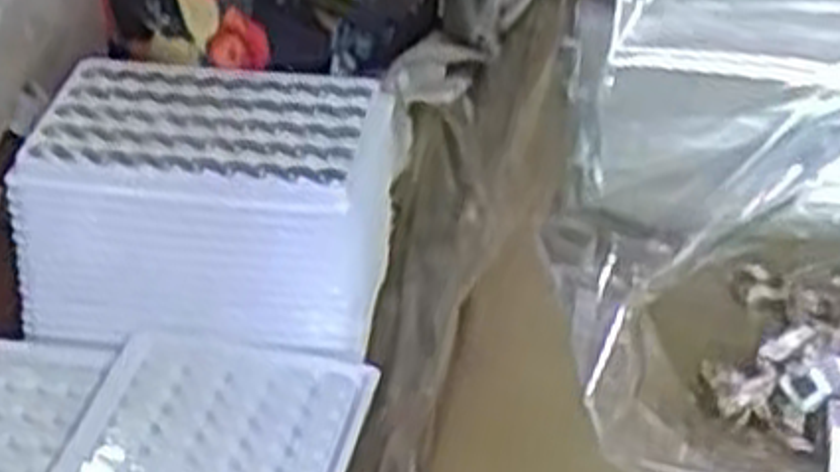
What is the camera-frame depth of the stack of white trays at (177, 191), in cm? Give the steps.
Edge pixels: (5, 208), (390, 208)
True size across the view ≈ 14.7 cm
Size in the image = 390 − 5 = 385 px
Focal length ≈ 1530 px
Distance = focal length × true size / size in the image = 1530 × 14.7 / 385 = 58.4 cm
